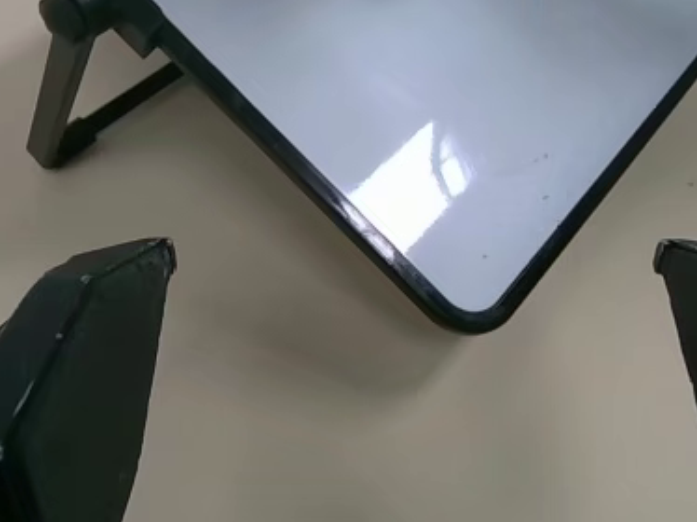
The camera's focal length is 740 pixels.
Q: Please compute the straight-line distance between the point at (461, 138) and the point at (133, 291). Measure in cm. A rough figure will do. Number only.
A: 11
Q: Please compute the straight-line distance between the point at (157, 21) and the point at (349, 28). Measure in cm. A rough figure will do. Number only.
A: 5
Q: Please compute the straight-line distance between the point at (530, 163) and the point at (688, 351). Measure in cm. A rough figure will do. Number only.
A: 9
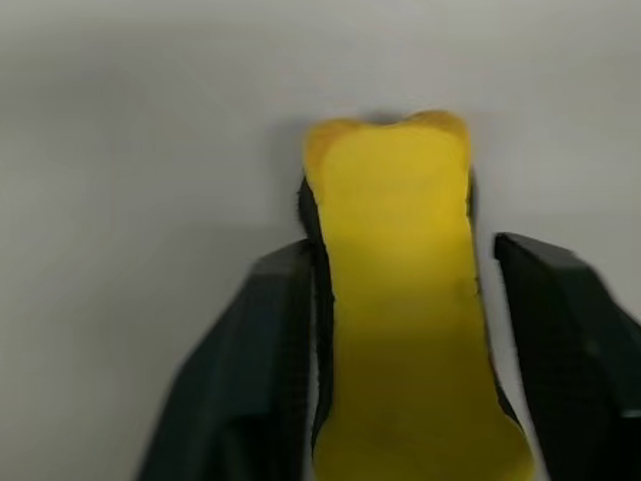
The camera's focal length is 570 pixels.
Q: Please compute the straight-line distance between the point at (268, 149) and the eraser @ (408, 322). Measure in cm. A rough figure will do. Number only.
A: 5
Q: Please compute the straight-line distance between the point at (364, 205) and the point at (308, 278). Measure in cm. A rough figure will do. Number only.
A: 2
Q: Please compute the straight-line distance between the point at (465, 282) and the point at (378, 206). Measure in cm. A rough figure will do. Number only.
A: 2
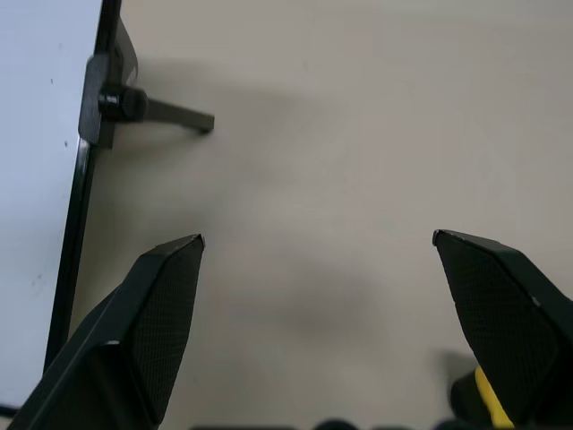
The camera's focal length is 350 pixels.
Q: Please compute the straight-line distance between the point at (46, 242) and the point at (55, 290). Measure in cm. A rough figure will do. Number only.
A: 2
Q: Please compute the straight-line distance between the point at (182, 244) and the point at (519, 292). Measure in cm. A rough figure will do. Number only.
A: 7
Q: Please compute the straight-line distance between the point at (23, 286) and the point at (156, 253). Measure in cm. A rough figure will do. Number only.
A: 10
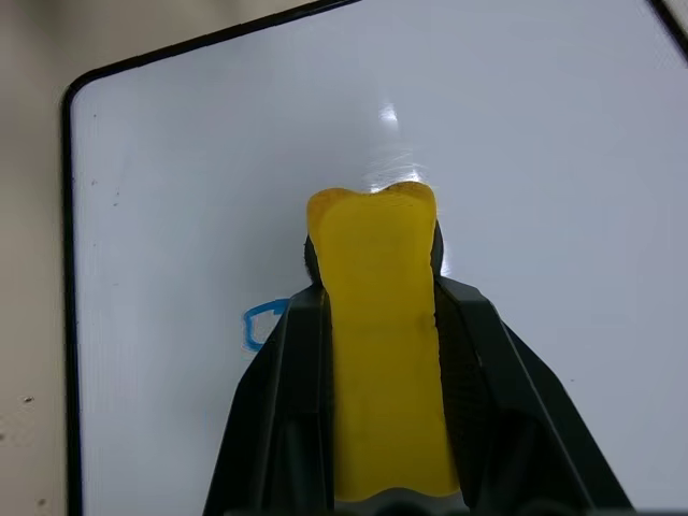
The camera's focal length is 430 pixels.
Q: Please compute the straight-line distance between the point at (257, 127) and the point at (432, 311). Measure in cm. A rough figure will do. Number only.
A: 9
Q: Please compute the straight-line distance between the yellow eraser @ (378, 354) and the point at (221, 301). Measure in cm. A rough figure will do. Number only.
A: 6
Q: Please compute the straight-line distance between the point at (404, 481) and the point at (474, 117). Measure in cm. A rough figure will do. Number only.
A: 10
